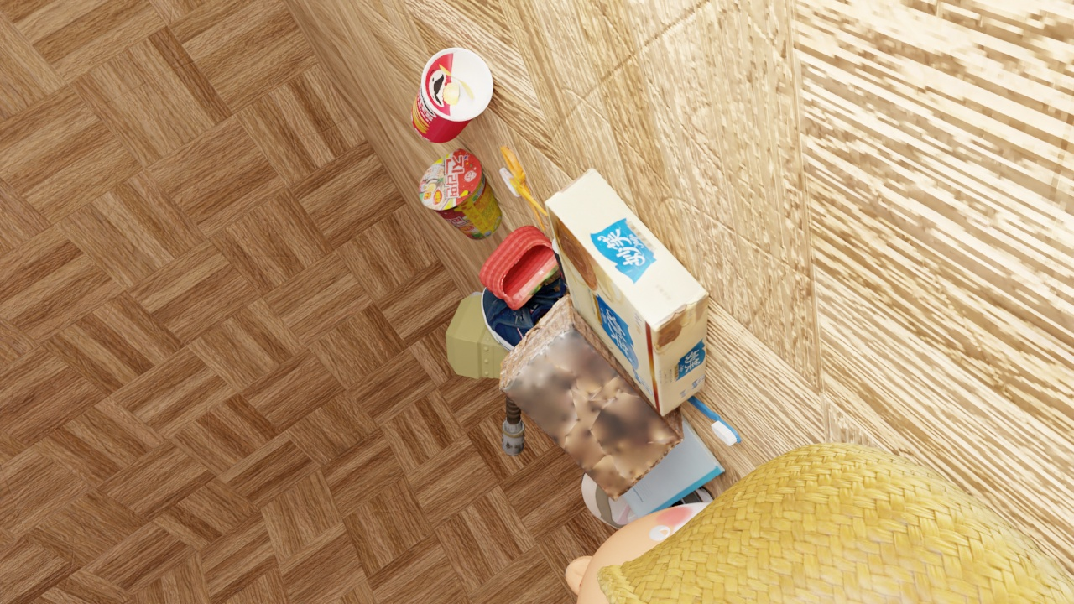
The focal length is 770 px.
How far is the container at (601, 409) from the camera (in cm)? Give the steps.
Opposite edges: (526, 333), (655, 466)
True span across the view ~ 20.1 cm
Apparent span = sqrt((655 - 526)**2 + (466 - 333)**2) = 185 px
Distance from the camera = focal length * true span / apparent span = 770 * 20.1 / 185 = 83.7 cm
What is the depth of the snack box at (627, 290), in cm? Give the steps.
Opposite edges: (552, 195), (703, 383)
True span across the view ~ 21.7 cm
Apparent span = sqrt((703 - 552)**2 + (383 - 195)**2) = 241 px
Distance from the camera = focal length * true span / apparent span = 770 * 21.7 / 241 = 69.3 cm
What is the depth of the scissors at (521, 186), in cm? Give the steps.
Opposite edges: (500, 147), (547, 235)
True span across the view ~ 12.0 cm
Apparent span = sqrt((547 - 500)**2 + (235 - 147)**2) = 100 px
Distance from the camera = focal length * true span / apparent span = 770 * 12.0 / 100 = 92.4 cm
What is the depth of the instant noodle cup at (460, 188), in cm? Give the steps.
Opposite edges: (426, 170), (500, 223)
True span across the view ~ 13.5 cm
Apparent span = sqrt((500 - 426)**2 + (223 - 170)**2) = 91 px
Distance from the camera = focal length * true span / apparent span = 770 * 13.5 / 91 = 114.2 cm
